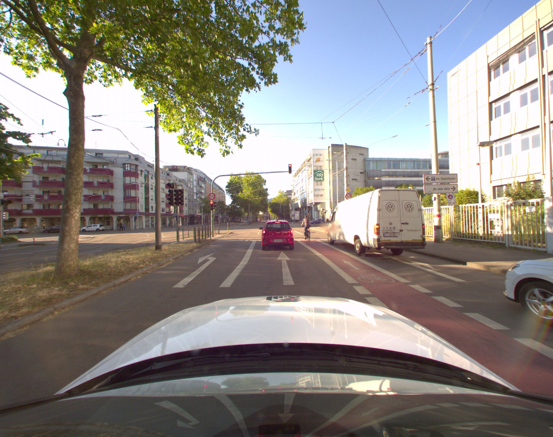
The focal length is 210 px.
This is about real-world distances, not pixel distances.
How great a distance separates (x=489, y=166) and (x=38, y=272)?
37.7 meters

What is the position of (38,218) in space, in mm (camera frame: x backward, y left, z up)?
(-41987, 49072, -189)

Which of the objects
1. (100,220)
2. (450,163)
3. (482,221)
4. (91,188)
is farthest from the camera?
(100,220)

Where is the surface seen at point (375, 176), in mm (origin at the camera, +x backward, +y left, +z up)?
(-69693, -31902, 13695)

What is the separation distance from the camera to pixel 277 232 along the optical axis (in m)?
10.0

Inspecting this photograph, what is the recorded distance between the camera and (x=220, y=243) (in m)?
12.9

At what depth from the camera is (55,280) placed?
454cm

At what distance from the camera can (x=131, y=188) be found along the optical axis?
45252mm

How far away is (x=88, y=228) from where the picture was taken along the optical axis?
41927mm

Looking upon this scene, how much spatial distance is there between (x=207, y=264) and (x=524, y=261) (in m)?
7.37

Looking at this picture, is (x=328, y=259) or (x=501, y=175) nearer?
(x=328, y=259)

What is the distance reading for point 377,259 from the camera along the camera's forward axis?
304 inches

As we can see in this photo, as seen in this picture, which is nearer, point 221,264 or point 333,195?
point 221,264

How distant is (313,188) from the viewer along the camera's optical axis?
71.5 metres

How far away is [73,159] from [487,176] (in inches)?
1433

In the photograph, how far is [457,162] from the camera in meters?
28.8

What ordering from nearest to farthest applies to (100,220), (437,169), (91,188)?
1. (91,188)
2. (100,220)
3. (437,169)

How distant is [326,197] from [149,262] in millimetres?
68805

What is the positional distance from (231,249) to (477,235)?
40.4 ft

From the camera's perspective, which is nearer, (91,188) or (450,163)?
(450,163)

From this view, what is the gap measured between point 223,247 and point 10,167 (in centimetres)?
2323

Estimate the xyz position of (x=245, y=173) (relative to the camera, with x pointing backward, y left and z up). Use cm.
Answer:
(-1832, 307, 380)

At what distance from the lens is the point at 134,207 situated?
150ft
